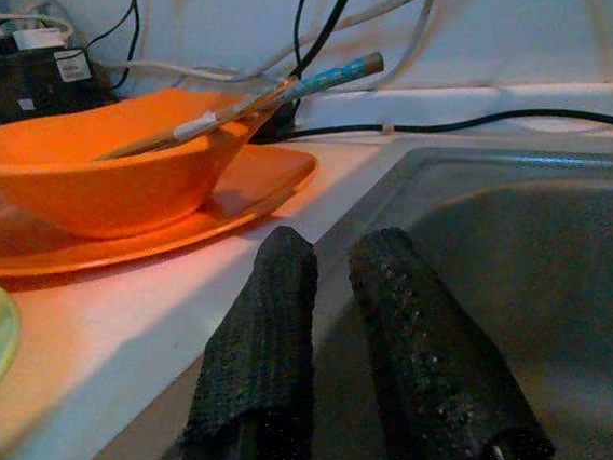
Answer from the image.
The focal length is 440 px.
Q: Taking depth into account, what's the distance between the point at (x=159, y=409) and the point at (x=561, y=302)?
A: Estimated: 26.7 centimetres.
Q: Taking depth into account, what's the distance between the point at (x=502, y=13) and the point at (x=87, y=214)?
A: Estimated: 32.6 centimetres.
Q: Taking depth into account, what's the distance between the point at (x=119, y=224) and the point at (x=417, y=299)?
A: Estimated: 20.5 centimetres.
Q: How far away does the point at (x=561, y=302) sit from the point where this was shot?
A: The camera is 29.0 centimetres from the point at (x=561, y=302).
